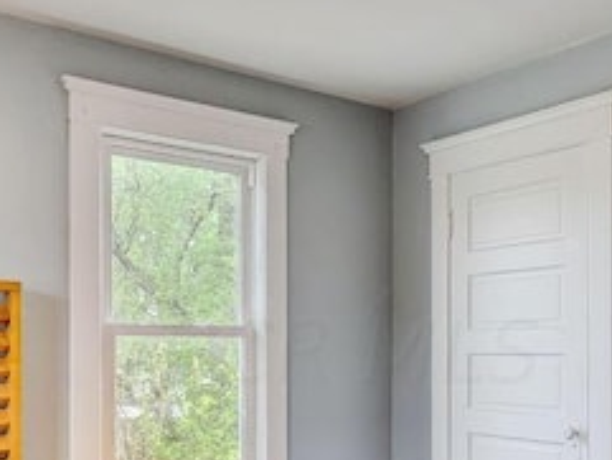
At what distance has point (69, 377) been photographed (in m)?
3.03

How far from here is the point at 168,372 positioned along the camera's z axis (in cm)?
333

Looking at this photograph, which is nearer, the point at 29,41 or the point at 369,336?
the point at 29,41

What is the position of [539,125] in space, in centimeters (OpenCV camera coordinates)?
(98, -42, 327)

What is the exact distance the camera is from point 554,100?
10.7ft

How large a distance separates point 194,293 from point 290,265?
0.49 meters

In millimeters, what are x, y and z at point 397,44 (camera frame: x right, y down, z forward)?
(382, -729, 3264)

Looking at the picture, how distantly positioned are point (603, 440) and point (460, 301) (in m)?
0.98

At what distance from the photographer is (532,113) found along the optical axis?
10.9 ft

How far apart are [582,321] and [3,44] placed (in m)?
2.42

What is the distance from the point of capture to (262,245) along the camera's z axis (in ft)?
11.8

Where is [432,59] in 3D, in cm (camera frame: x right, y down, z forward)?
(55, -71, 342)

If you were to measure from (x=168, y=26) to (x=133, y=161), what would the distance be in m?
0.56

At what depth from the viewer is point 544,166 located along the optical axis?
3.25 m

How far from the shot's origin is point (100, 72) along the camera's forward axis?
10.7ft

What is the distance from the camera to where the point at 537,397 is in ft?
10.3

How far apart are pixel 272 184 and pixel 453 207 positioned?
2.78ft

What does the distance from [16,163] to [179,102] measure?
0.71 metres

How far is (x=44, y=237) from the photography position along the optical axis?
3.07m

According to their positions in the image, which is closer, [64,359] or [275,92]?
[64,359]

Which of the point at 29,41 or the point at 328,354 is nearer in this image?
the point at 29,41
